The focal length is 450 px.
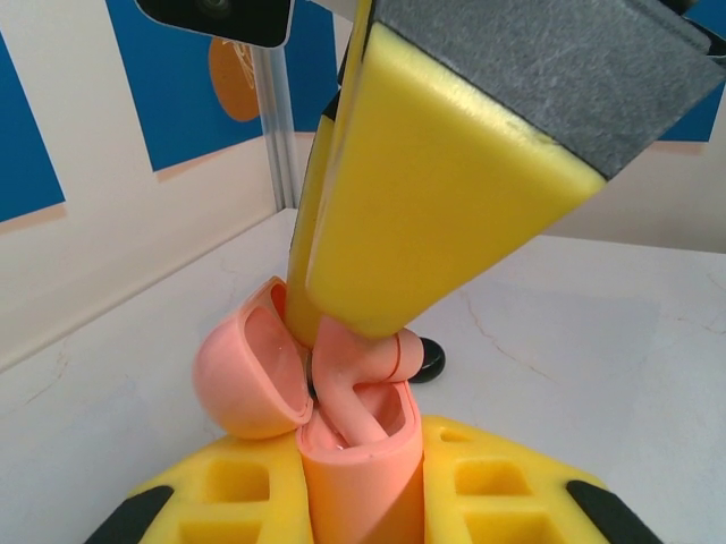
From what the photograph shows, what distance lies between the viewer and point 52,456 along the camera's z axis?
1.103ft

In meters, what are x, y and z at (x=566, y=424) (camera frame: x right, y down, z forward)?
(0.152, 0.114, 0.331)

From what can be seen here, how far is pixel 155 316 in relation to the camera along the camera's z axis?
510mm

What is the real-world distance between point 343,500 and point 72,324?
56.9 centimetres

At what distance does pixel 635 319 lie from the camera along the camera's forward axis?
0.444 metres

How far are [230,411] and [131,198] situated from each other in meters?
0.591

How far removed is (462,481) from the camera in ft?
0.226

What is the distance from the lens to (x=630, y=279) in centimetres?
51.3

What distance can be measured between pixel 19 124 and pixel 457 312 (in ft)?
1.607

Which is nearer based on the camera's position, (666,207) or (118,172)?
(118,172)

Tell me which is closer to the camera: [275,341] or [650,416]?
[275,341]

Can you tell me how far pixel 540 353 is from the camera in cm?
40.7

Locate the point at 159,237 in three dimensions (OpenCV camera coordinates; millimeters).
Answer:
(-286, -48, 623)

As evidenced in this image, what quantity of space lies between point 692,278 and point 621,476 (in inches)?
12.87

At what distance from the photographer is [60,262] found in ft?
1.650

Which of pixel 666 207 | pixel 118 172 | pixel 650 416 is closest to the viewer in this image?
pixel 650 416

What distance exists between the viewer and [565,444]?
0.314m
